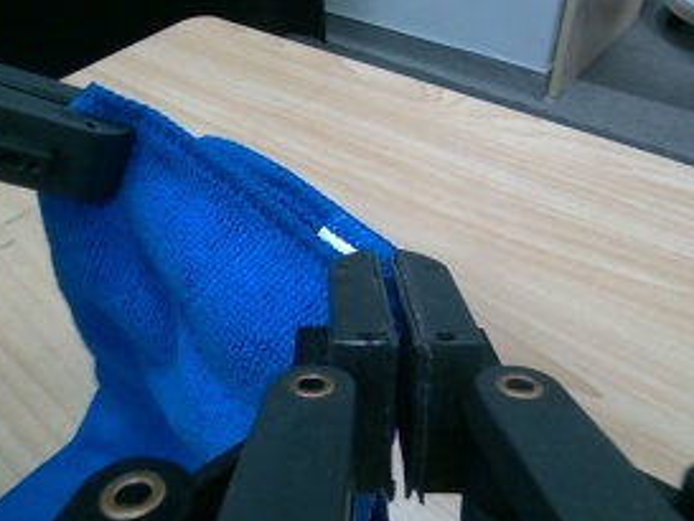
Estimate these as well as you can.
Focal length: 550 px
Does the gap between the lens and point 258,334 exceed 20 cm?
No

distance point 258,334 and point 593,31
Roughly 162.8 cm

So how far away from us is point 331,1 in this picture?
Roughly 173.9 cm

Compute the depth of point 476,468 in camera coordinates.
Roughly 7.0 cm

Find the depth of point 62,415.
Roughly 25.0 cm

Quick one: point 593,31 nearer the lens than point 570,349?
No

